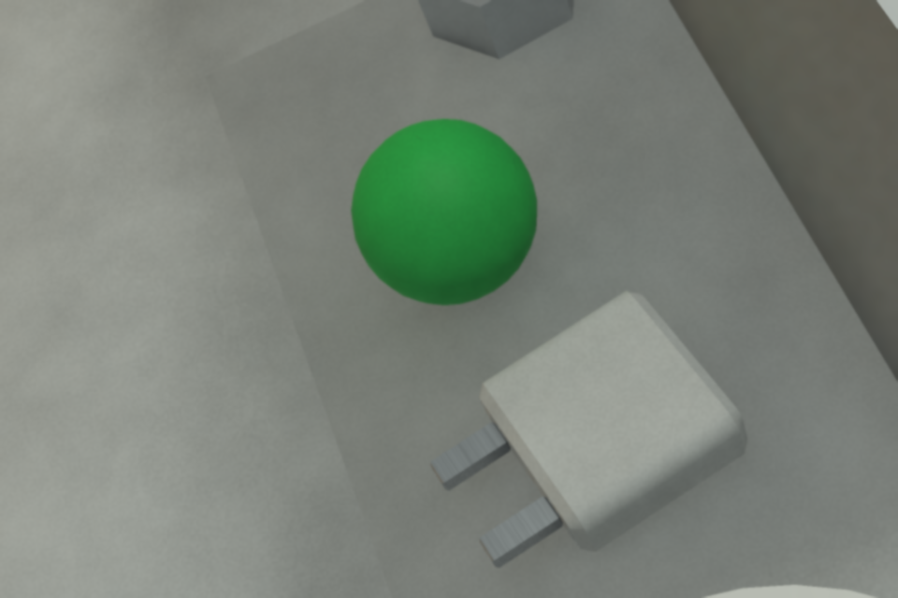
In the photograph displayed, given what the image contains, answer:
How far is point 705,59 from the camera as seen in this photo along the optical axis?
385 mm

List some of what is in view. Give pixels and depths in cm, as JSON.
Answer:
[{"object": "ball", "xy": [444, 211], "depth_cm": 33.5}]

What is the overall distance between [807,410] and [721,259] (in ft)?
0.145

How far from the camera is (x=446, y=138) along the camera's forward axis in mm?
341

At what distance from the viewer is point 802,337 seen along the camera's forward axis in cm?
33.7

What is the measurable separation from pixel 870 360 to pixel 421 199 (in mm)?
102

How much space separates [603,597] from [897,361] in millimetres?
77

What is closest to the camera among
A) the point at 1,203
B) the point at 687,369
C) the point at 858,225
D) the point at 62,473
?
the point at 858,225

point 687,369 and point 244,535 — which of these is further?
point 244,535

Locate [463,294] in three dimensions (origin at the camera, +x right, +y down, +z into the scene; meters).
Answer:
(0.003, -0.001, 0.347)

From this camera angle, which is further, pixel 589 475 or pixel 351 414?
pixel 351 414

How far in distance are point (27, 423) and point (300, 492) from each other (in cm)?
7.9

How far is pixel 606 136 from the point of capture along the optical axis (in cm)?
38.3

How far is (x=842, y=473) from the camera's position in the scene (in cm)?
31.8

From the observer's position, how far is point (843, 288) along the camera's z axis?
1.113ft

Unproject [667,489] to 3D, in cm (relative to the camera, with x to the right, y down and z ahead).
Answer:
(4.5, 3.9, 31.6)

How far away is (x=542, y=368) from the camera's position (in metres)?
0.331

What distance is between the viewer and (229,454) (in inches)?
14.30
